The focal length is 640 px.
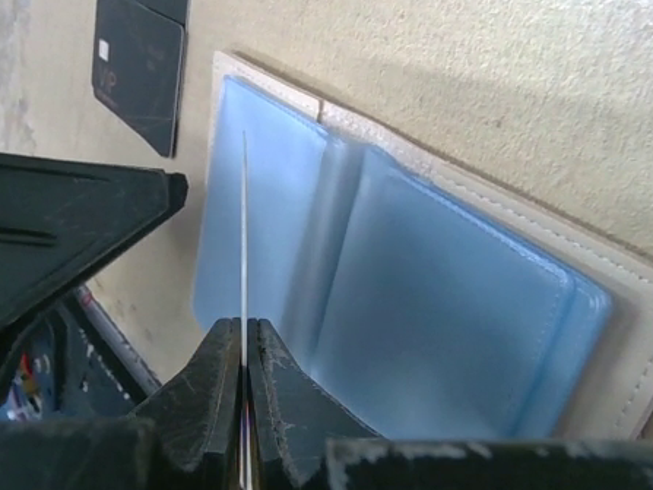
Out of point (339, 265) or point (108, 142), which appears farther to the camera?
point (108, 142)

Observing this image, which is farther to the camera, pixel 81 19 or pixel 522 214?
pixel 81 19

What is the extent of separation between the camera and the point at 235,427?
8.5 centimetres

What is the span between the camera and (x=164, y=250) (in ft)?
0.91

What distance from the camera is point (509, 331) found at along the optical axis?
14.2 cm

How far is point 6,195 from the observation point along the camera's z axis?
17.6 centimetres

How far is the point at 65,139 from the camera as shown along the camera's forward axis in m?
0.36

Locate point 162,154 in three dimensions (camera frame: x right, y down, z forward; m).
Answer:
(-0.069, -0.038, 0.260)

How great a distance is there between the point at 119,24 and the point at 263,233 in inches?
5.50

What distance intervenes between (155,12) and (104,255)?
0.372 ft

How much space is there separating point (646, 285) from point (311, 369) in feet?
0.33

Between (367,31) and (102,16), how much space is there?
6.88 inches

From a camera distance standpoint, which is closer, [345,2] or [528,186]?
[528,186]

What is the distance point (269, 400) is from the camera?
9.1cm

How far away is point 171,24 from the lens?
23.7cm

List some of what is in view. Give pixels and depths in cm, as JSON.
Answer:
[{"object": "card", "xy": [139, 59], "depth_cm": 26.2}]

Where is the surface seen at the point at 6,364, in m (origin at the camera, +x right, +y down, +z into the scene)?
(-0.118, 0.044, 0.222)

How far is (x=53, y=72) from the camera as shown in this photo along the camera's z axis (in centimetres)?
35.7
